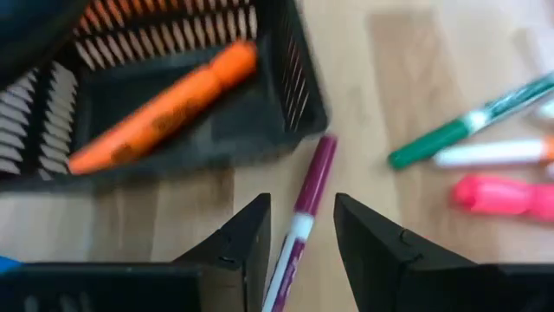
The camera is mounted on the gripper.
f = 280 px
Gripper pointing at the teal marker near column 500, row 107 with under 5.1 cm of offset from its axis? Yes or no?
=> No.
How far should I advance the hand so its fingertips are level with the orange marker near column 124, row 143? Answer in centimeters. Number only.
=> 4.7
How far off is the purple cap near column 308, row 199 from the hand's fingertips? Answer in centimeters. Number only.
=> 3.1
Would the gripper have to move left or right to meet the orange marker near column 124, row 143?
=> left
Work out how far the teal marker near column 500, row 107 is from the camera's viewpoint. Answer in centimeters. Number only.
=> 15.3
